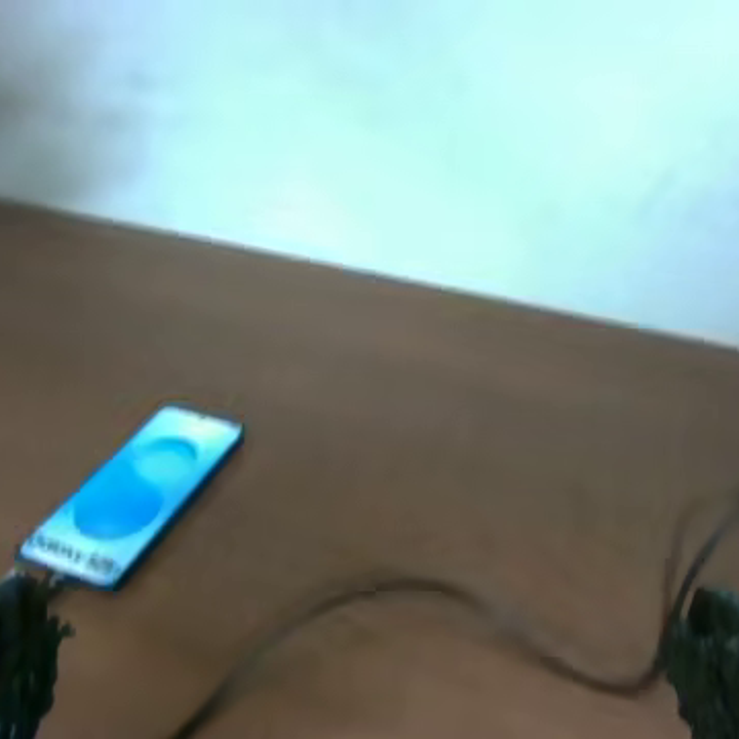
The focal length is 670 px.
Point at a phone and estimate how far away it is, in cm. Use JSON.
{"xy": [91, 542], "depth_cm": 40.8}
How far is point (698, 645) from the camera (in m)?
0.090
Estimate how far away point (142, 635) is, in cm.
36.7
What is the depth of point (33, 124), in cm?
81.2
